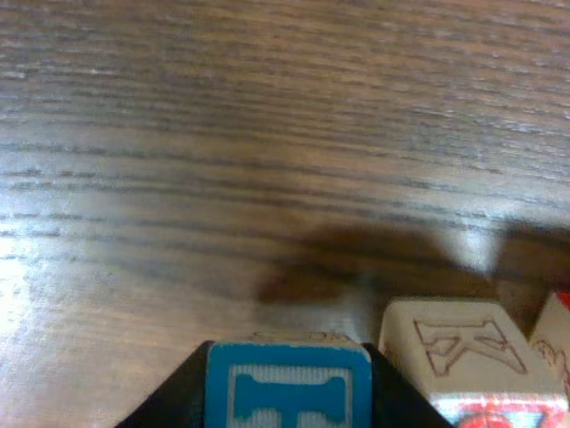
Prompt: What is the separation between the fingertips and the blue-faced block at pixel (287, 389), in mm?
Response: Roughly 24 millimetres.

